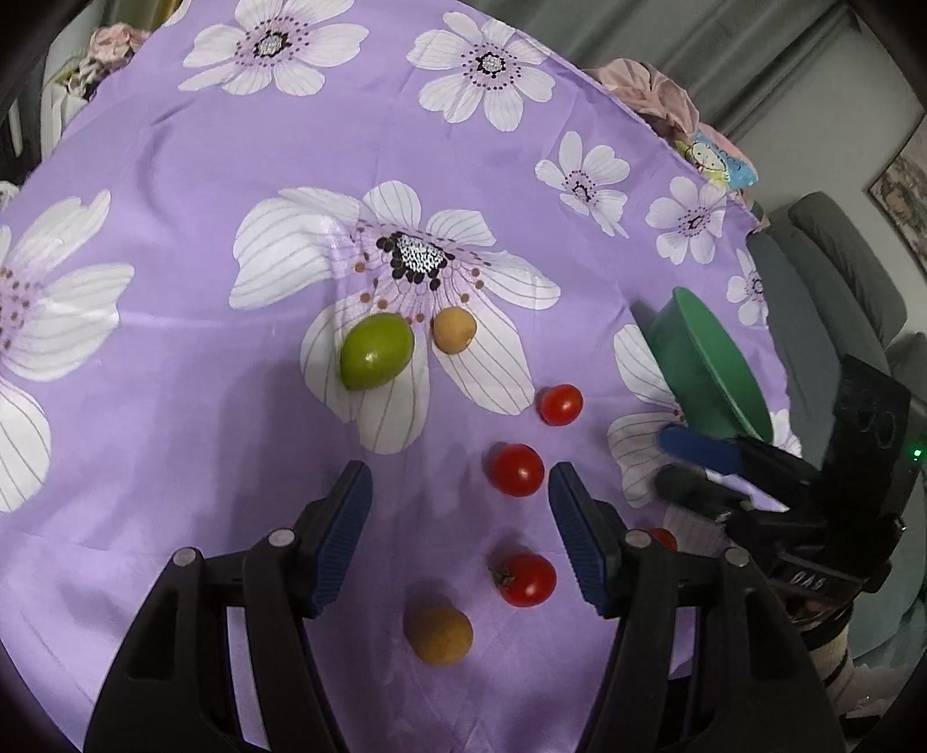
If detections are sorted by top-left-origin y in descending order, which comes first, the smaller tan fruit at (454, 331) or the cherry tomato at (517, 470)?

The cherry tomato.

Would turning the camera to the left make the tilted green bowl at (712, 371) drift toward the edge of the frame?

Yes.

